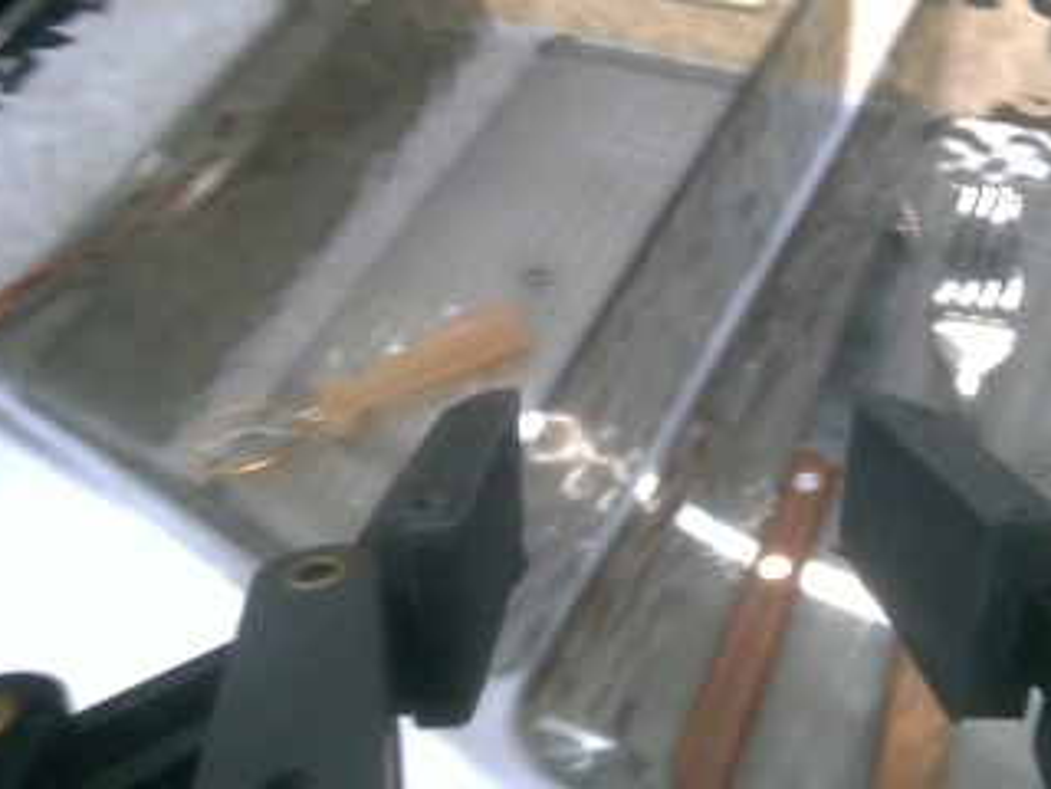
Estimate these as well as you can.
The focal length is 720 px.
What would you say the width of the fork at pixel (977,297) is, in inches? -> 1.1 inches
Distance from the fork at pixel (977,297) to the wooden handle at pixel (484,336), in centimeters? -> 17.0 centimeters
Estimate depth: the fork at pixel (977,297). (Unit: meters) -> 0.238 meters
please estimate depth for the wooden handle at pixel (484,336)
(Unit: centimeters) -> 25.7 centimeters
